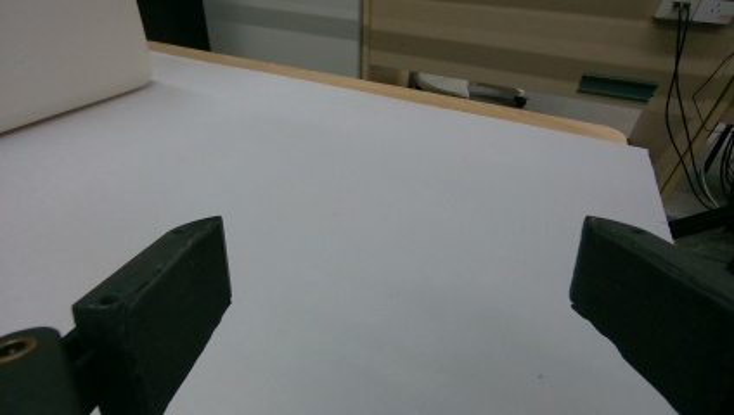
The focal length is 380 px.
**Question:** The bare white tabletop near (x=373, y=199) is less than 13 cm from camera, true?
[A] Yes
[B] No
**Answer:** [B] No

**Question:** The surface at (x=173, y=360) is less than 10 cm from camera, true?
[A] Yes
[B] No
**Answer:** [A] Yes

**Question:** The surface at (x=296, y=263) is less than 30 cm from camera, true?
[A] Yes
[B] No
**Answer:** [A] Yes

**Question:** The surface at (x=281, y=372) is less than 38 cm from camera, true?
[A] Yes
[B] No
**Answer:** [A] Yes

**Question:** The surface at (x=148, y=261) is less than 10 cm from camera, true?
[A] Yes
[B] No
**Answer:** [A] Yes

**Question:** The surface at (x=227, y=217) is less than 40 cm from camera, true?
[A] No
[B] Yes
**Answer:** [B] Yes

